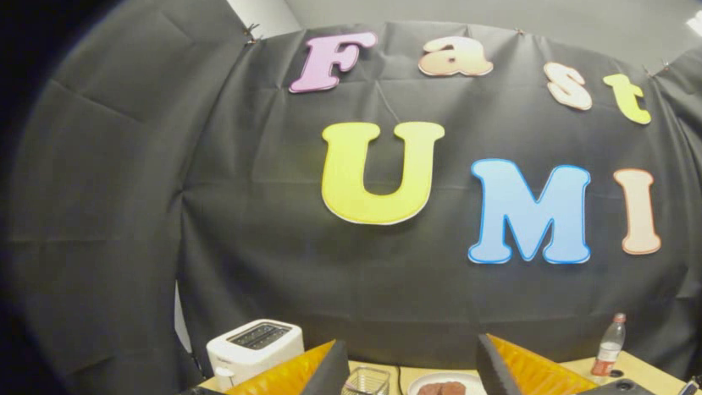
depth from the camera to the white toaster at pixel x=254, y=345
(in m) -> 0.428 meters
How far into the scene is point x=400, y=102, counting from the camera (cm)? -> 82.6 centimeters
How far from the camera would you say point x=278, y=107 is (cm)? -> 93.9 centimeters
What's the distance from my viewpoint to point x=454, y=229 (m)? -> 0.687 meters
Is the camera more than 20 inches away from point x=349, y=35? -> yes
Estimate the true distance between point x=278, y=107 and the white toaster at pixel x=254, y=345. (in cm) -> 86.1 centimeters
